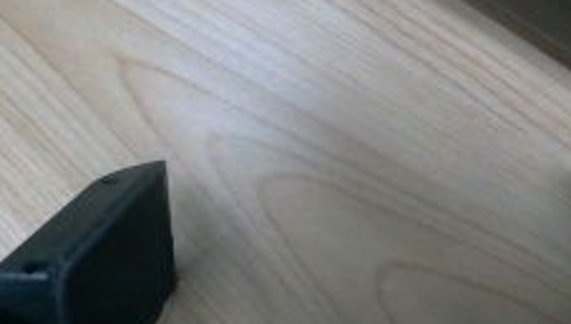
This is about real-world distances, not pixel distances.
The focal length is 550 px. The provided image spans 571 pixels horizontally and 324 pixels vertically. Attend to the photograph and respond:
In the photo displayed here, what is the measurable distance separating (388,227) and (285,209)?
2.0cm

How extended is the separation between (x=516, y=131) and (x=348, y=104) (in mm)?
36

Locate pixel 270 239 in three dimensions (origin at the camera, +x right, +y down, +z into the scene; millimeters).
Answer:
(-3, 15, 105)

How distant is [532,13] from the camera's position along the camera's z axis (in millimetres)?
120

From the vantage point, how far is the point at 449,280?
0.324 ft

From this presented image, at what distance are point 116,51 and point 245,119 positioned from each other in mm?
37

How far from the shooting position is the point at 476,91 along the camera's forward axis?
119 mm

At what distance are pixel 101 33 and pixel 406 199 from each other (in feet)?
0.27

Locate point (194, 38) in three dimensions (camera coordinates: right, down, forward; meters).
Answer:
(-0.021, -0.029, 0.131)

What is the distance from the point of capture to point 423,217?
0.10 m

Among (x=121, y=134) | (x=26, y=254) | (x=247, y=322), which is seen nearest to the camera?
(x=26, y=254)

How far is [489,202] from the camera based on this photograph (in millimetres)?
106

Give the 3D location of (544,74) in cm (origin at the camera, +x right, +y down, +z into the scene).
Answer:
(5.9, -2.0, 12.0)

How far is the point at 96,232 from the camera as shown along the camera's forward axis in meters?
0.07

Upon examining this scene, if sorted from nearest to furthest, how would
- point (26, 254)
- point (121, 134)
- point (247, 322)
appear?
1. point (26, 254)
2. point (247, 322)
3. point (121, 134)

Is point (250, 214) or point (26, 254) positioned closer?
point (26, 254)

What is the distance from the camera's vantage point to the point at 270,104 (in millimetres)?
121

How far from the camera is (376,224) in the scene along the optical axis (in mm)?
105

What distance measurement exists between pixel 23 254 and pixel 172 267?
0.124 ft

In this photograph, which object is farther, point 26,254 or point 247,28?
point 247,28

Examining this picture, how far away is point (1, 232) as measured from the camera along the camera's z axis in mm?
110

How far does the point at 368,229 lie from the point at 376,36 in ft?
0.16

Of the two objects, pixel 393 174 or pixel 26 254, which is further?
pixel 393 174
